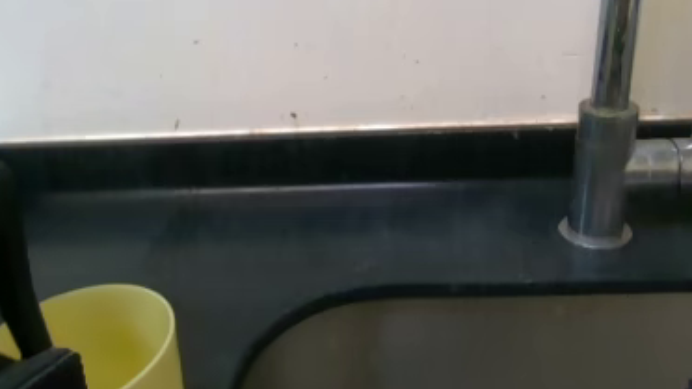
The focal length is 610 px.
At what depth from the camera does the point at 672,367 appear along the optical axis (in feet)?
1.240

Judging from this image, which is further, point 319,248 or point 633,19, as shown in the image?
point 319,248

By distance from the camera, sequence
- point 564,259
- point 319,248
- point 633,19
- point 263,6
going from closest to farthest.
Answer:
point 633,19 → point 564,259 → point 319,248 → point 263,6

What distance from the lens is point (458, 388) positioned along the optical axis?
0.399m

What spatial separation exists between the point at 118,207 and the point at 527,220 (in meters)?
0.326

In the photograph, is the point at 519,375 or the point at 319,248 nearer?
the point at 519,375

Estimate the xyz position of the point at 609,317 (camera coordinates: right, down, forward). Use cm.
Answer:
(16.3, 7.6, 37.0)

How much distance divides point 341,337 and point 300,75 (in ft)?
0.708

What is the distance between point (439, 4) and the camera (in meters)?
0.451

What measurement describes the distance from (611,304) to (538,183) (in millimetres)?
137

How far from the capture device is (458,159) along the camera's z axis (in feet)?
1.600

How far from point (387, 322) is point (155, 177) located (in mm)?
253

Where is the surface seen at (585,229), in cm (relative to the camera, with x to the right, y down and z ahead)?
(16.0, 2.4, 39.9)

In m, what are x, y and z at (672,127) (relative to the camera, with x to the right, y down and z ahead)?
(0.258, -0.053, 0.464)

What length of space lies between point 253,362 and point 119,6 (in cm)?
30.2

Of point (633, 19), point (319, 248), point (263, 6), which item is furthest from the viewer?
point (263, 6)

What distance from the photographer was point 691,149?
0.377 metres

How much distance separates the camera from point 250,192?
51.1 cm

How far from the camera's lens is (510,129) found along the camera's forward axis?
47.5 cm

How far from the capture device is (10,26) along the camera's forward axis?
493 mm

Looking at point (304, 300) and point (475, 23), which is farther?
point (475, 23)

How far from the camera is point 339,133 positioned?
495mm

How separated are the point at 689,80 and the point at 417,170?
0.736 feet
